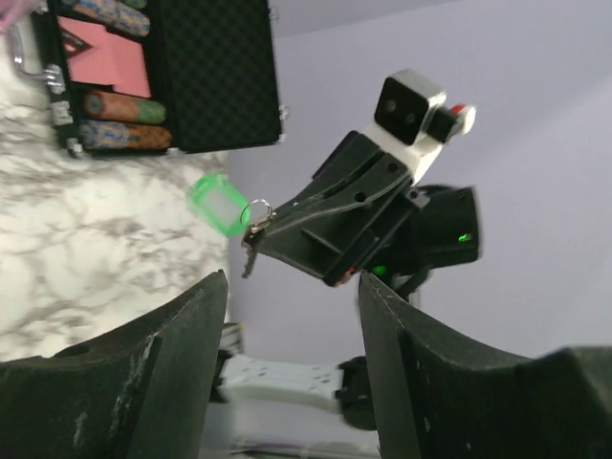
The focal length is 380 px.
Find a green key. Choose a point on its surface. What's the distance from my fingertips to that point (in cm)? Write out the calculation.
Where the fingertips would meet: pixel (292, 281), depth ≈ 14.9 cm
Green key: pixel (213, 198), depth ≈ 19.6 cm
Ahead = object depth - fingertip depth = 19.6 - 14.9 = 4.7 cm
Right of the fingertips ≈ -4.3 cm
Down from the fingertips ≈ -3.7 cm
Total distance = √(ahead² + right² + down²) = √(4.7² + (-4.3)² + (-3.7)²) = 7.4 cm
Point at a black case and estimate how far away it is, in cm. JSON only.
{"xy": [208, 48], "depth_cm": 68.5}
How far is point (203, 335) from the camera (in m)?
0.11
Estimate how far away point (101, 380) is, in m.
0.06
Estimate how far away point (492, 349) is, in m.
0.08
